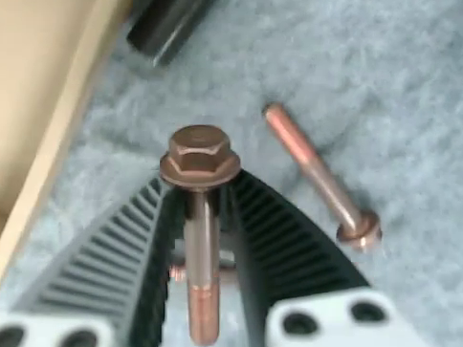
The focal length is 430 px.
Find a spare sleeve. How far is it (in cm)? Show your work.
Location: (168, 15)
Edges: (151, 0), (193, 30)
Apparent size = sqrt((193 - 151)^2 + (30 - 0)^2) = 52 px
Physical size: about 1.8 cm
Depth = focal length * physical size / apparent size = 430 * 1.8 / 52 = 14.9 cm
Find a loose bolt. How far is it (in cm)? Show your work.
Location: (313, 171)
Edges: (265, 120), (372, 244)
Apparent size = sqrt((372 - 265)^2 + (244 - 120)^2) = 164 px
Physical size: about 7.3 cm
Depth = focal length * physical size / apparent size = 430 * 7.3 / 164 = 19.1 cm
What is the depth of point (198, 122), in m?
0.182
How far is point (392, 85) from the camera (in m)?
0.175
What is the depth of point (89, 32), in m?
0.124
